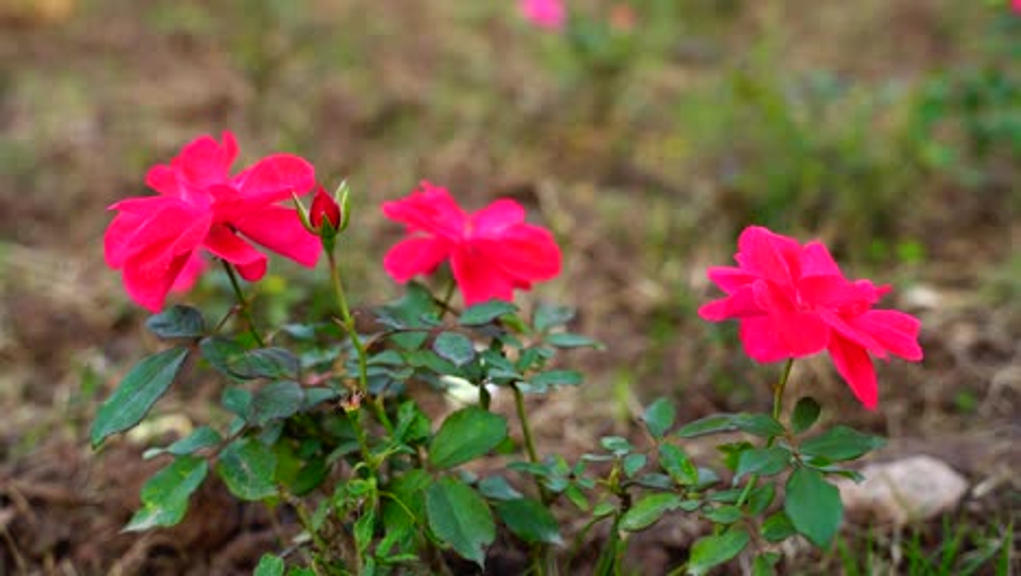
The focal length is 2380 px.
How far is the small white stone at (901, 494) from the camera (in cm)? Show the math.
Edges: (843, 504), (966, 480)
Physical size ~ 4.9 cm
Apparent size = sqrt((966 - 843)**2 + (504 - 480)**2) = 125 px
Distance = focal length * physical size / apparent size = 2380 * 4.9 / 125 = 93.3 cm
